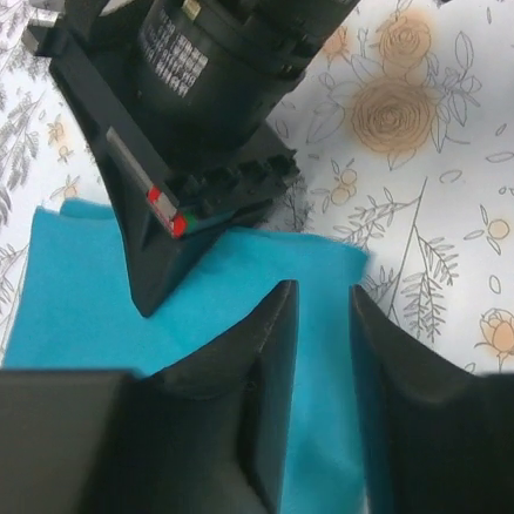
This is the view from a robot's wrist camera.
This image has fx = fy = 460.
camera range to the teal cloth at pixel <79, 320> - 24 cm
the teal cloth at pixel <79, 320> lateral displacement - left by 13 cm
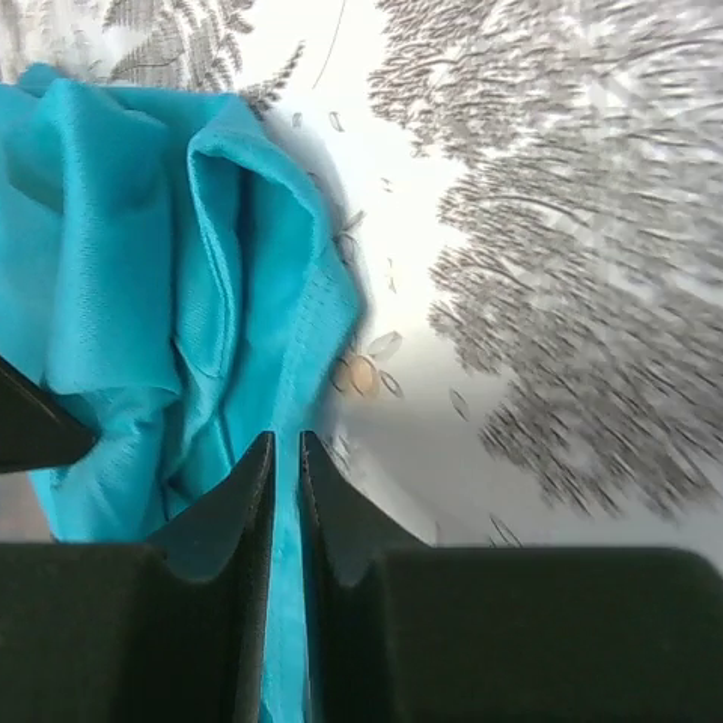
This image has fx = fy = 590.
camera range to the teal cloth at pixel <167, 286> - 18 cm
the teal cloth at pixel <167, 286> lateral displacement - left by 4 cm
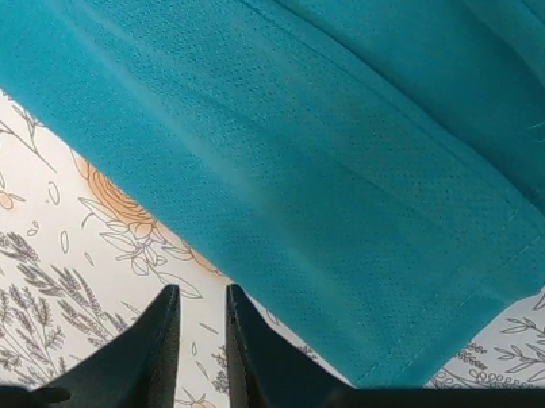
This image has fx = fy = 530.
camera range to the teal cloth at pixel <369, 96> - 14 cm
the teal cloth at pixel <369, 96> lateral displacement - right by 4 cm
